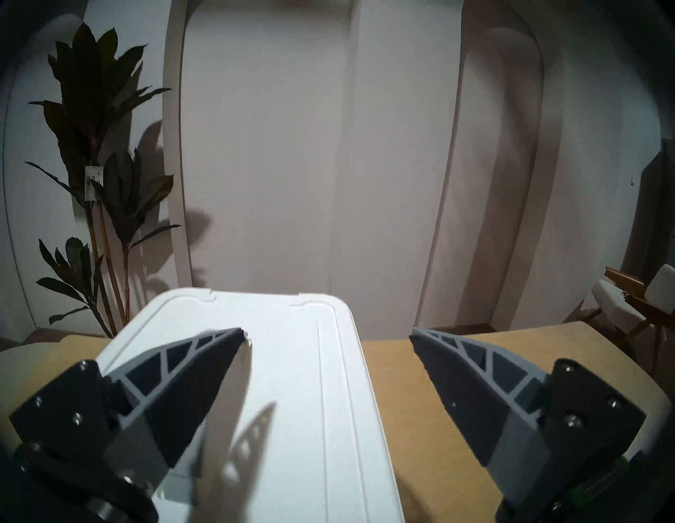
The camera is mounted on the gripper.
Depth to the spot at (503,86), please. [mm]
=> approximately 1315 millimeters
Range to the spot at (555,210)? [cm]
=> approximately 144.0 centimeters
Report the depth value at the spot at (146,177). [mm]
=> approximately 998 millimeters
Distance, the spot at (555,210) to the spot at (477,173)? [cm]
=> approximately 58.4 centimeters
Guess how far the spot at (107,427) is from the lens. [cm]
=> approximately 4.4 centimeters
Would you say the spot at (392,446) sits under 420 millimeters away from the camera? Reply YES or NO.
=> YES
